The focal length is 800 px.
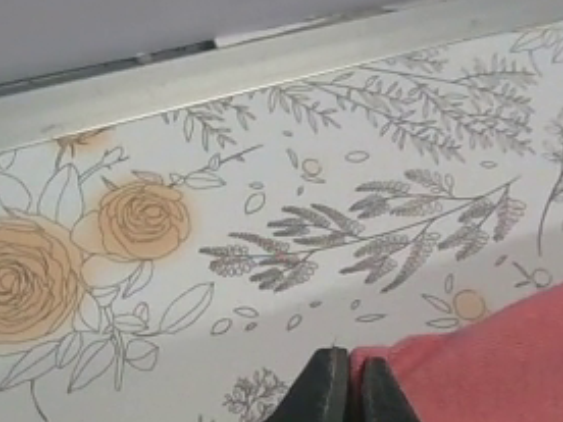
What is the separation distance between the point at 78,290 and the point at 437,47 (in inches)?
6.12

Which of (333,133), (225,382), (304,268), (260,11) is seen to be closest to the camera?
(225,382)

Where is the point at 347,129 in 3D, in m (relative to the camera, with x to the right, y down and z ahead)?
(0.023, -0.027, 0.273)

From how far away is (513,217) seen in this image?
26.8 centimetres

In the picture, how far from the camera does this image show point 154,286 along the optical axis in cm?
23.6

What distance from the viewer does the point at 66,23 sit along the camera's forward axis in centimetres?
26.5

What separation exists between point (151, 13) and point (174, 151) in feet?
0.169

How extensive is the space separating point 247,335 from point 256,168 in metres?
0.056

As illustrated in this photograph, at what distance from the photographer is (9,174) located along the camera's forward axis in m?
0.244

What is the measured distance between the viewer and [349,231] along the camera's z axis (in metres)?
0.255

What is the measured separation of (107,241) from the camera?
24.0 centimetres

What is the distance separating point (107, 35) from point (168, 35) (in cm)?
2.2

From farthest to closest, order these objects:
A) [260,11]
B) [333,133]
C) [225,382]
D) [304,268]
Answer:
[260,11] → [333,133] → [304,268] → [225,382]

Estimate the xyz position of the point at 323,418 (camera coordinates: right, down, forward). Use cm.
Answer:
(0.6, 2.8, 10.5)

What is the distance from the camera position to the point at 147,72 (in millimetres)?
286

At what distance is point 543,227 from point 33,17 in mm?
178

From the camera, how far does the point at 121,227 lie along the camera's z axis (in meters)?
0.243

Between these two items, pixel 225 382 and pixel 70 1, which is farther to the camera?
pixel 70 1

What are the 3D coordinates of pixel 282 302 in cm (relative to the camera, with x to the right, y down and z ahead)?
(0.1, 2.8, 24.0)

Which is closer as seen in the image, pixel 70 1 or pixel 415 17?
pixel 70 1

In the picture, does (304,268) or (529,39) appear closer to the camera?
(304,268)

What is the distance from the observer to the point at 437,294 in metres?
0.250

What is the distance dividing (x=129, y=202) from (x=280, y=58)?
87mm
